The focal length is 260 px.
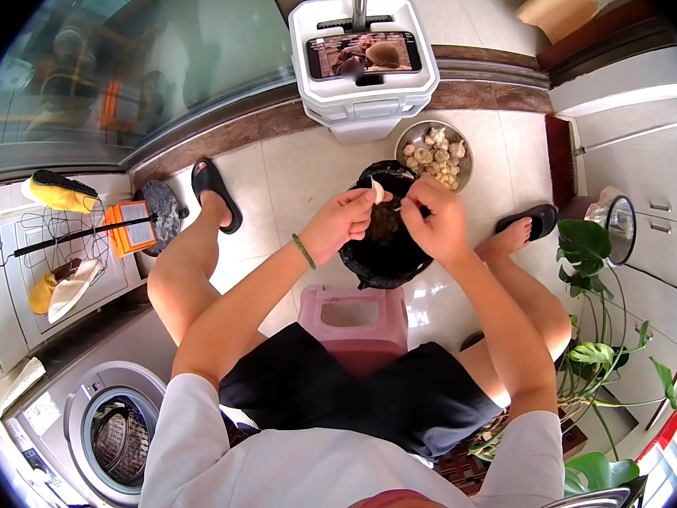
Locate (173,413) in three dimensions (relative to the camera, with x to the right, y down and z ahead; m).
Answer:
(-0.194, 0.181, 0.213)

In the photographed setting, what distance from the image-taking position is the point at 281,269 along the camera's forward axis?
35.5cm

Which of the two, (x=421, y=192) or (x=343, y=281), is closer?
(x=421, y=192)

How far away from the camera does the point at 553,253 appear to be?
758mm

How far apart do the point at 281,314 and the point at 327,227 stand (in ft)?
1.918

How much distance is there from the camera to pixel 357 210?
343 mm

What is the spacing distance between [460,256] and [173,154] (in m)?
0.967

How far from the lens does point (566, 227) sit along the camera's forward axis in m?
0.527

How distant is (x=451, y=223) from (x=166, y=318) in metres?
0.436

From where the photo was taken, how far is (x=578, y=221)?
1.635ft

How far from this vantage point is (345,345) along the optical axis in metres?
0.559

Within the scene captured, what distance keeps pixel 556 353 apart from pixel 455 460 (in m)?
0.596

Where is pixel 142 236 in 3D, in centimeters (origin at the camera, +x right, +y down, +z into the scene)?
(-70.4, -6.9, 73.9)

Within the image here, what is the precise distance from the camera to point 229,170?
2.600 ft

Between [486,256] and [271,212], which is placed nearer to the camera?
[486,256]

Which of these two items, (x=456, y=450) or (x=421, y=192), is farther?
(x=456, y=450)

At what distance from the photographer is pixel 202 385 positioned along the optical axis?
0.891 feet

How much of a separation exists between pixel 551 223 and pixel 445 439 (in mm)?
776

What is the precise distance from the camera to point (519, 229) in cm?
68.8

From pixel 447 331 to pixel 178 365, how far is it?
3.038 feet

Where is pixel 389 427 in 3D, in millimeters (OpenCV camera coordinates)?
(94, 321, 398)
